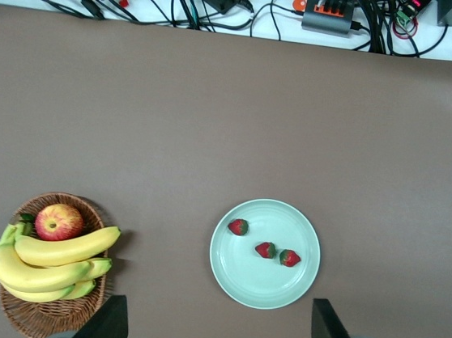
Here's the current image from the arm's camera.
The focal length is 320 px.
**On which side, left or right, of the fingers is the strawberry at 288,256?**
Right.

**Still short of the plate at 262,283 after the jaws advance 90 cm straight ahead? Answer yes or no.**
No.

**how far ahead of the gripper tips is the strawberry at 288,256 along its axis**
About 39.2 cm.

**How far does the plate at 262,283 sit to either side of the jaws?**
5.1 cm to the right.

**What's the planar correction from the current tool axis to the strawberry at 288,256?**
9.7 cm to the right and 7.8 cm down.

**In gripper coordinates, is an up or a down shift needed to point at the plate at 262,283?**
Down.

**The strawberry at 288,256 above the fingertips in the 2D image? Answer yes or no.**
Yes.

